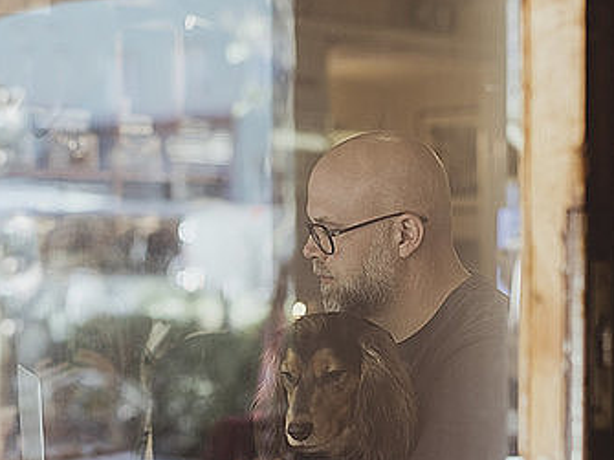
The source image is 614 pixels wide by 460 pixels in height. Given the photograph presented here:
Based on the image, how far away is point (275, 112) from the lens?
1636 millimetres

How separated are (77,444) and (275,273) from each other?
0.31m

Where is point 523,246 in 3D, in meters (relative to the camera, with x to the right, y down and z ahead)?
(0.14, 0.01, 0.92)

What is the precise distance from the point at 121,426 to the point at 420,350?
0.51 meters

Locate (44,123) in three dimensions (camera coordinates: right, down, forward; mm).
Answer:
(-314, -127, 1681)

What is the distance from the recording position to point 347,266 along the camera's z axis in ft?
4.51

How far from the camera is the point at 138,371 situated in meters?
1.68

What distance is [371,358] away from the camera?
50.6 inches

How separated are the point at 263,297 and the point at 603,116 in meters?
0.73

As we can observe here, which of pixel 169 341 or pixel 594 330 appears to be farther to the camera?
pixel 169 341

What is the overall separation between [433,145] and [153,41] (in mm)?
585

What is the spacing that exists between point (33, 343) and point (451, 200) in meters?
0.65

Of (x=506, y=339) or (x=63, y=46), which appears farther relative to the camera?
(x=63, y=46)

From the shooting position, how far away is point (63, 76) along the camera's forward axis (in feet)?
5.61

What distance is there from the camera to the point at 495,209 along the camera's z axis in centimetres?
109

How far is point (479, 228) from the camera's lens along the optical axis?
1.18 m

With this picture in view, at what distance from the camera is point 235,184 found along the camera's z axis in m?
1.58

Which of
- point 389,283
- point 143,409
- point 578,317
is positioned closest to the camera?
point 578,317

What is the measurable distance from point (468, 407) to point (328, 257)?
32cm

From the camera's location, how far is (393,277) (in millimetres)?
1322

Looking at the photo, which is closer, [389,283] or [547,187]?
[547,187]

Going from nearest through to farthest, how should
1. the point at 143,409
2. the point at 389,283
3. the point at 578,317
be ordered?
the point at 578,317 → the point at 389,283 → the point at 143,409

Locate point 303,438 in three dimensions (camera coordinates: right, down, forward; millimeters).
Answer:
(-3, 198, 1323)
